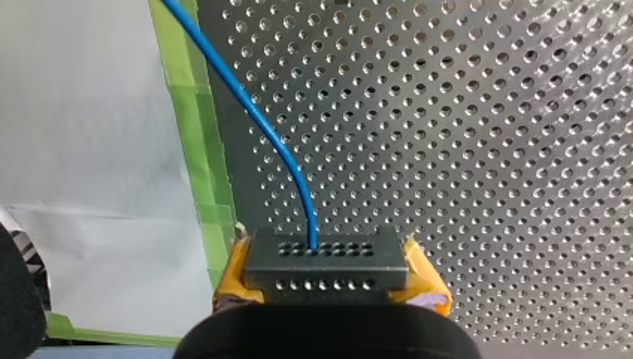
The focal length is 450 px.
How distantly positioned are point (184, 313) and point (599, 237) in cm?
47.3

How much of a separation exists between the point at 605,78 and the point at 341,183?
0.23 meters

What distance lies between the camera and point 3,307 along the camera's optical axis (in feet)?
1.92

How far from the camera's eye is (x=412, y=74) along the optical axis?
1.179 ft

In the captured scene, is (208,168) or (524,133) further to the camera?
(208,168)

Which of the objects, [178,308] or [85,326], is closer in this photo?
[178,308]

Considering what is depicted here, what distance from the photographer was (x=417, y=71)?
14.06 inches

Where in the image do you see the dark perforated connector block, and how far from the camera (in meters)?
(326, 262), 0.123 meters

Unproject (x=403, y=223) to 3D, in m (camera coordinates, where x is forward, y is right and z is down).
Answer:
(0.438, 0.083, 0.031)

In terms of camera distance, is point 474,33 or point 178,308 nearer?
point 474,33

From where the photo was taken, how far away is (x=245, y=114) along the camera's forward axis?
40.4 cm

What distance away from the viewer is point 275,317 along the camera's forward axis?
8.9 centimetres

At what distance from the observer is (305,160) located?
42.0cm

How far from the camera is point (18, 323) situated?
2.000 ft

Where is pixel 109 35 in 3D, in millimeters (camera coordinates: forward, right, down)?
(391, -181, -136)

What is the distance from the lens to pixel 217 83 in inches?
15.52

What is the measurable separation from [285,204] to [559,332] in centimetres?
31.9

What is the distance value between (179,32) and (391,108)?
0.615ft
